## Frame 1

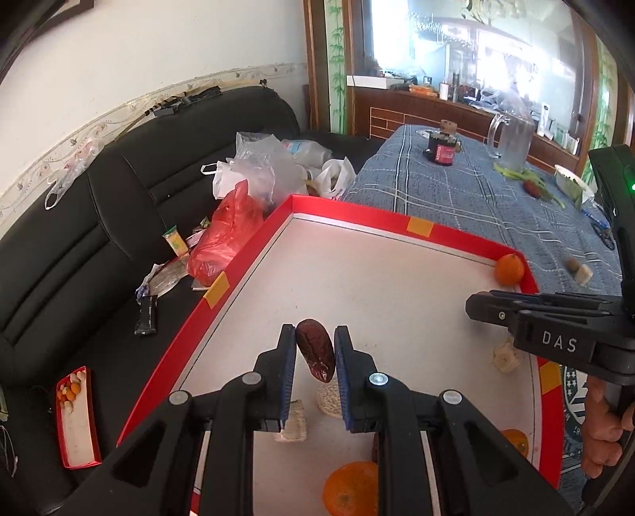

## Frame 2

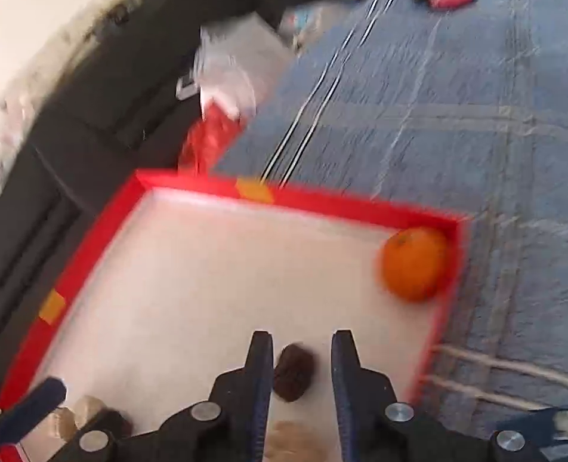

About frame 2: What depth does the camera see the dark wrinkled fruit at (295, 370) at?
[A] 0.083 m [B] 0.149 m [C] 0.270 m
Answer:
B
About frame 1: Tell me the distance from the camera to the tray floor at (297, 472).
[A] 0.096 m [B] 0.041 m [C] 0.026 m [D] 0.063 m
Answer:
A
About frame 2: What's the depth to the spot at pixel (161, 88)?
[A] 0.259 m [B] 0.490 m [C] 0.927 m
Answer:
C
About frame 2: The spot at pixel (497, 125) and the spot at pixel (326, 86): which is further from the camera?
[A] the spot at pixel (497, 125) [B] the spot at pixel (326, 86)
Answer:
B
